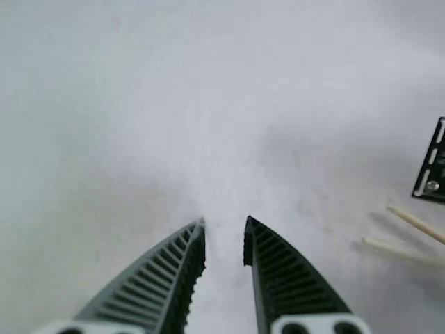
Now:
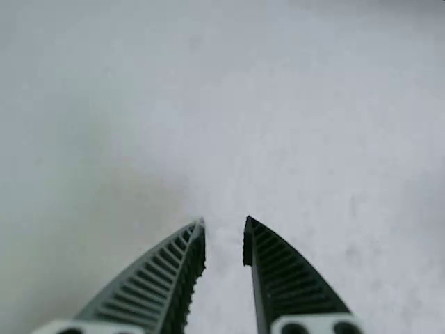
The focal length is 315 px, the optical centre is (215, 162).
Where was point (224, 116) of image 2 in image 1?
[162, 87]
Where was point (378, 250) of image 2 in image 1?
[333, 187]
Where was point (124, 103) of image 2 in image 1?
[59, 95]
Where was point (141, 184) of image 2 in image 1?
[92, 172]
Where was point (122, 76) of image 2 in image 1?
[51, 68]
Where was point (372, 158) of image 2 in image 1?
[315, 99]
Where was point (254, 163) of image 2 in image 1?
[201, 128]
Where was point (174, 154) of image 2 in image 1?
[119, 137]
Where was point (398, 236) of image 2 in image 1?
[350, 170]
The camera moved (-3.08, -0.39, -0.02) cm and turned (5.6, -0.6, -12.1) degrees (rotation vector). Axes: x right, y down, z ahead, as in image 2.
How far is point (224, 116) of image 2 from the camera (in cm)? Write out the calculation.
In image 1: (162, 87)
Lens distortion: small
Without the rotation = (162, 87) rotated by (-5.6, 0.6, 12.1) degrees = (180, 110)
Parallax in x = 180 - 224 = -44 px
Pixels from centre = 180 - 215 = -35 px
Depth = (focal length * move right - pixels from centre * move ahead) / parallax = (315 * (-3.08) - (-35) * (-0.02)) / (-44) = (-970.2 - 0.7) / (-44) = -970.9 / (-44) = 22.1 cm
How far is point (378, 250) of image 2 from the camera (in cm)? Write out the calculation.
In image 1: (333, 187)
Lens distortion: small
Without the rotation = (333, 187) rotated by (-5.6, 0.6, 12.1) degrees = (327, 243)
Parallax in x = 327 - 378 = -51 px
Pixels from centre = 327 - 215 = 112 px
Depth = (focal length * move right - pixels from centre * move ahead) / parallax = (315 * (-3.08) - 112 * (-0.02)) / (-51) = (-970.2 - (-2.24)) / (-51) = -967.96 / (-51) = 19.0 cm
